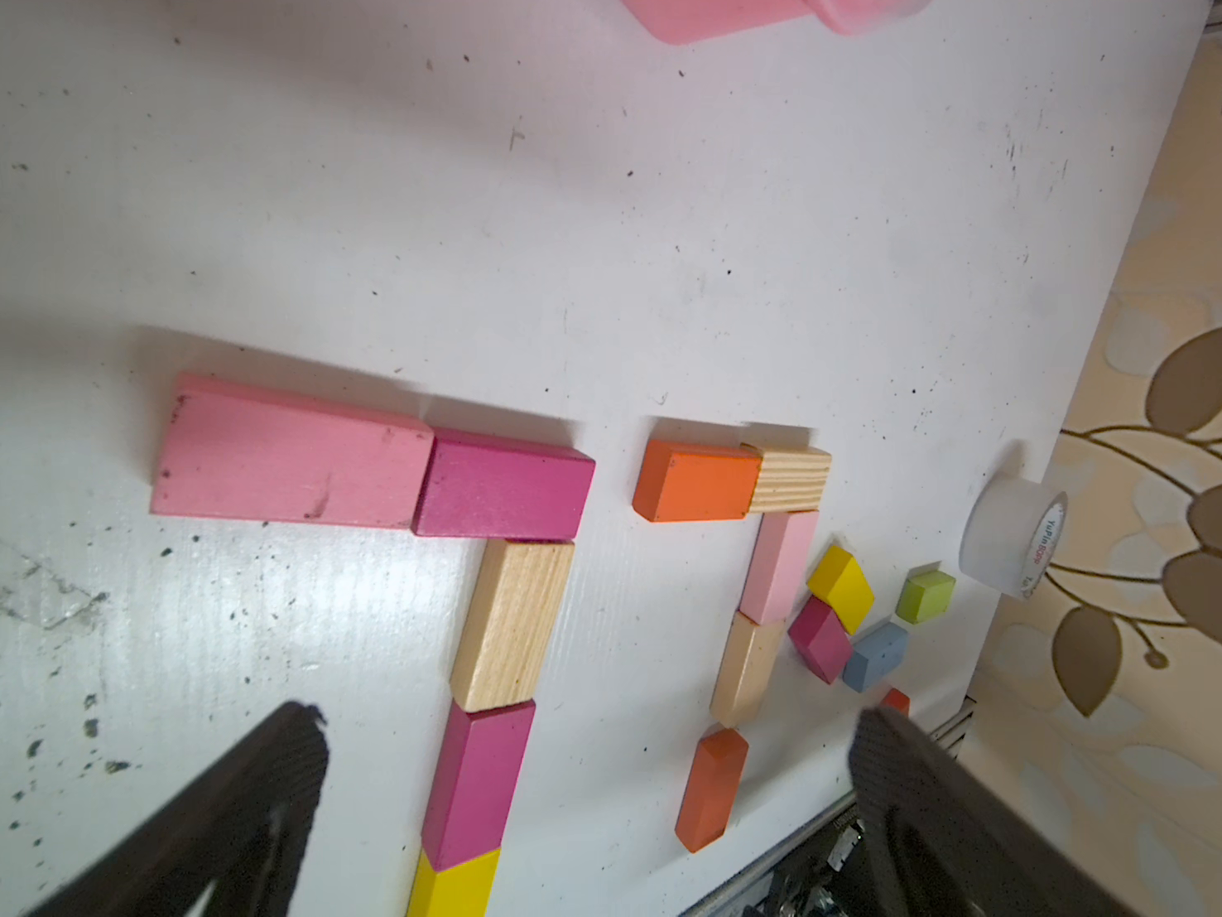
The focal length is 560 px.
[request] gripper aperture needed for the wood block located at (514, 608)?
[reply] ~32 mm
[request] How wide is the orange block located at (696, 480), for grasping purposes?
[reply] ~31 mm
[request] How far off is the wood block located at (514, 608) from whoever took this picture?
[reply] ~193 mm
[request] How far does the wood block located at (514, 608) extend at its longest?
[reply] ~59 mm
[request] Find the depth of the light pink block located at (779, 562).
[reply] ~289 mm
[request] the depth at the orange block located at (696, 480)?
[reply] ~231 mm
